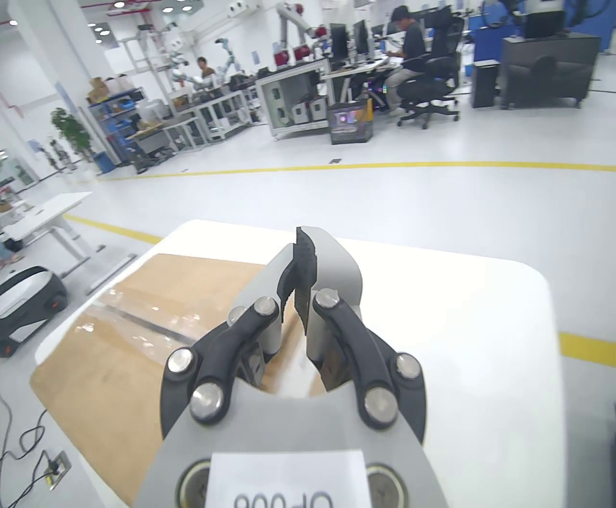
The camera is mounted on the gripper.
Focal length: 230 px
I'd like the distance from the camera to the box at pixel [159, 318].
27.7 cm.
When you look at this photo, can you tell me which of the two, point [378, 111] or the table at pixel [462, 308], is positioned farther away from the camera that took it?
Point [378, 111].
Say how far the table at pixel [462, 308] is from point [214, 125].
559.5 cm.
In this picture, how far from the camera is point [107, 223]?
286.6 cm.
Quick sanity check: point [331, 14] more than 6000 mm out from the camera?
No.
